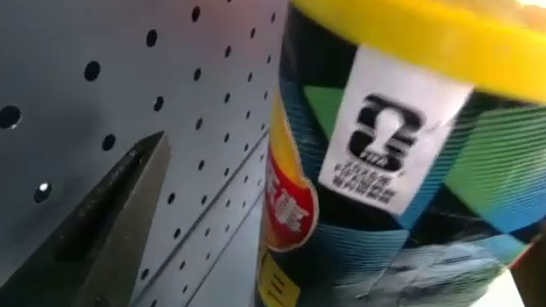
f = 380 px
Check whether the distance from the camera to the can seen at (404, 185) is below 3.6 cm.
A) Yes
B) No

B)

Ranking point (105, 22) and point (341, 209) by distance from the camera, which comes out farther?
A) point (105, 22)
B) point (341, 209)

A)

What's the z-distance of point (286, 150) from the camera?
A) 7.7 cm
B) 3.9 cm

A)

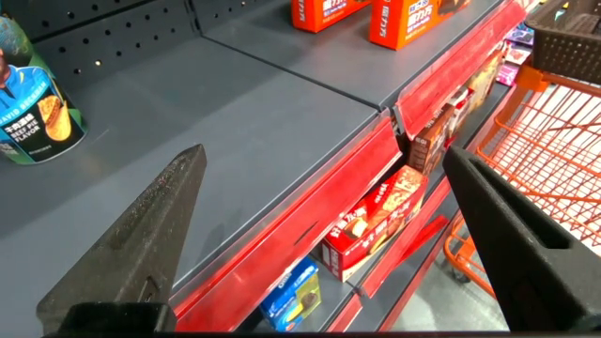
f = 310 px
Check whether the distance from the camera to the grey shelf seen at (254, 131) is below 39 cm.
A) No
B) Yes

B)

Ranking point (36, 176) and point (86, 240) by distance from the camera, which comes out farther?
A) point (36, 176)
B) point (86, 240)

A)

What's the z-distance of point (359, 117) from the camera?
A) 53.9 cm
B) 24.6 cm

B)

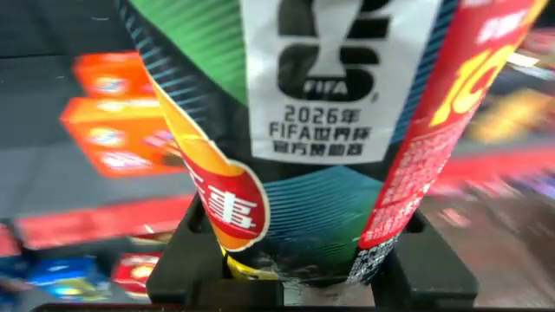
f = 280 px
Check whether the distance from the camera to point (139, 72) is below 90 cm.
A) No
B) Yes

B)

Ranking point (82, 206) and point (35, 24) by distance from the camera, which comes out farther?
A) point (82, 206)
B) point (35, 24)

B)

What's the z-distance of point (158, 207) from the camera?
A) 36.7 cm
B) 62.3 cm

A)

